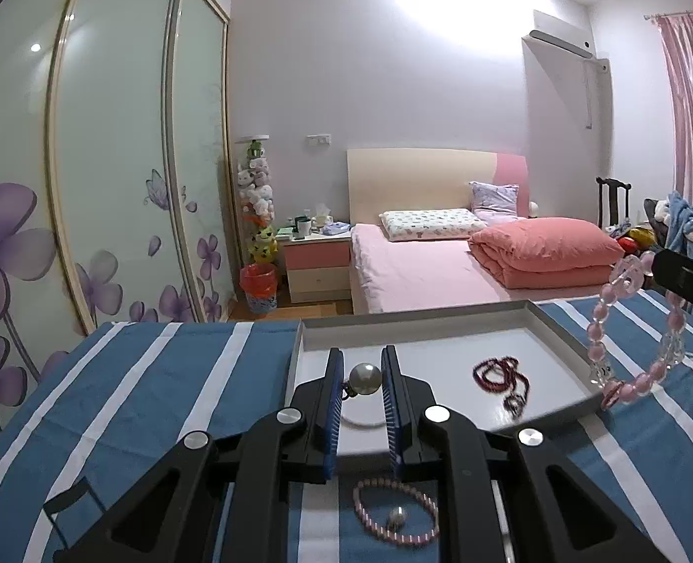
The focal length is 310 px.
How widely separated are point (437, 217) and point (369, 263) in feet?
2.35

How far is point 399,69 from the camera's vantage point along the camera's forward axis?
183.8cm

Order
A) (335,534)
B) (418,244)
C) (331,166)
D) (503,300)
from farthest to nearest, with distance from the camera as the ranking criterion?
1. (331,166)
2. (418,244)
3. (503,300)
4. (335,534)

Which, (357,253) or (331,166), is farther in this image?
(331,166)

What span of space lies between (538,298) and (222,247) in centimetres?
186.3

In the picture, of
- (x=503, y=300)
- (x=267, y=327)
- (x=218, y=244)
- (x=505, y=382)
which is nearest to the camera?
(x=505, y=382)

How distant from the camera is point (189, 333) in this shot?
0.42 meters

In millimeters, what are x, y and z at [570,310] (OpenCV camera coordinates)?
(365, 49, 401)

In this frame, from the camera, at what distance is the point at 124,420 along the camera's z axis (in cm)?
24.1

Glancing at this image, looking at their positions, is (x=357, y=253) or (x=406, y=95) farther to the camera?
(x=406, y=95)

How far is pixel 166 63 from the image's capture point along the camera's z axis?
3.337 feet

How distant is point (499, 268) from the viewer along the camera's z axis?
4.153 ft

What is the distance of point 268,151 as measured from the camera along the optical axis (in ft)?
6.67

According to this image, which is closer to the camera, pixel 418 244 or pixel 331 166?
pixel 418 244

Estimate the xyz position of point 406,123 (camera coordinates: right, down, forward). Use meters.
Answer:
(0.425, -1.158, 1.994)

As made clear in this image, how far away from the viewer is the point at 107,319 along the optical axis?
81.5cm

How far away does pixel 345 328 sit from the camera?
1.244 ft

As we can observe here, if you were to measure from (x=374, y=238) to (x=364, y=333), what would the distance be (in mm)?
1531

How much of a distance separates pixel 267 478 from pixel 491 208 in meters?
2.32

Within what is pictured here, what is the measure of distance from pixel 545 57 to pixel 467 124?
1.17 m

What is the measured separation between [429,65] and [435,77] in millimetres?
110

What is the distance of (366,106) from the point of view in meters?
1.95

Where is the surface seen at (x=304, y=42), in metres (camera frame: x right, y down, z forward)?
(-0.336, -1.752, 1.733)
